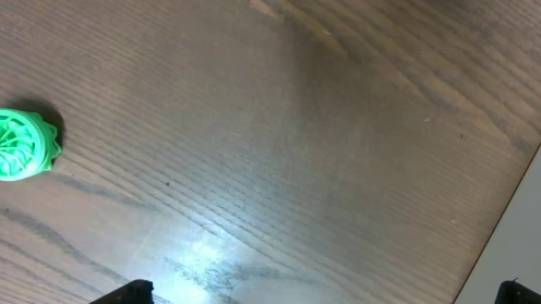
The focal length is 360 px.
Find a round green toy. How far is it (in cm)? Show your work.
Position in the image: (14, 147)
Edge pixels: (14, 110), (14, 180)
Apparent size = 180 − 110 = 70 px
Real size ≈ 5.1 cm
Depth = focal length × real size / apparent size = 360 × 5.1 / 70 = 26.2 cm
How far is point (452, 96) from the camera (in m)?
0.299
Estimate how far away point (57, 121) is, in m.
0.276
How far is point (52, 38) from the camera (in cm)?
26.9
